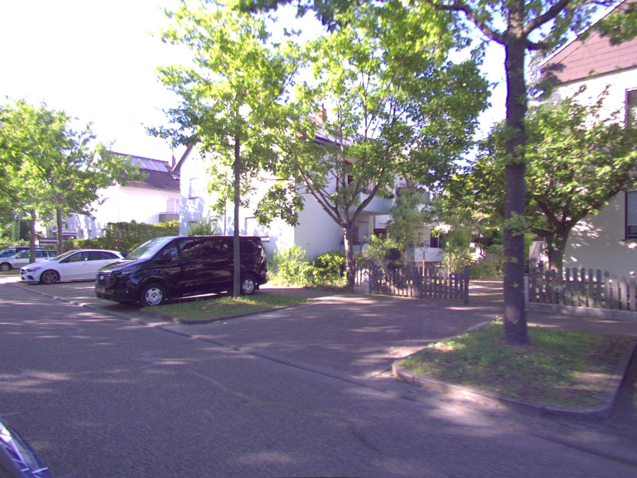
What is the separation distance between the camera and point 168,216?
118 ft

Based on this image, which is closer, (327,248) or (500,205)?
(500,205)

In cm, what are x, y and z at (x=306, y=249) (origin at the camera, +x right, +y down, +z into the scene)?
(-58, 51, 1985)

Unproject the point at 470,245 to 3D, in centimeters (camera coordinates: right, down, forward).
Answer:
(778, 31, 2021)

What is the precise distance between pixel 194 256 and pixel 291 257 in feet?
25.2

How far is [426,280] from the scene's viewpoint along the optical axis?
1122 centimetres

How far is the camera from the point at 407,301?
11073mm

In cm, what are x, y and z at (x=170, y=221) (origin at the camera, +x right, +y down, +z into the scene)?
(-1337, -151, 3615)

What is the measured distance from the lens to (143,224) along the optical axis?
35765mm

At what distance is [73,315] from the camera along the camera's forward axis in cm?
966

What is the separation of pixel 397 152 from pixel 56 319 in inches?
420

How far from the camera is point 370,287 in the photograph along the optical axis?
493 inches

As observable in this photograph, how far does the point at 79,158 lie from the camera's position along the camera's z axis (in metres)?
20.3

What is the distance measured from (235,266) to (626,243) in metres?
10.5

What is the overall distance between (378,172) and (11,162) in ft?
73.6

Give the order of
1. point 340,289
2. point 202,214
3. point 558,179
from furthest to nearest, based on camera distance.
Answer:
point 202,214 → point 340,289 → point 558,179

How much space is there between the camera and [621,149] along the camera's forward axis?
30.7ft

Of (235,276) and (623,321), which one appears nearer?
(623,321)

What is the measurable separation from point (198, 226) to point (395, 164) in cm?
1339

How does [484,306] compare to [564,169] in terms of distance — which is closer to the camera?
[564,169]

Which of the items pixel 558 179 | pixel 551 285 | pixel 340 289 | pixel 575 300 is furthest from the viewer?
pixel 340 289

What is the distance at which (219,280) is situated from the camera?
1205cm

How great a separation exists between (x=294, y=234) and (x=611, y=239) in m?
12.5
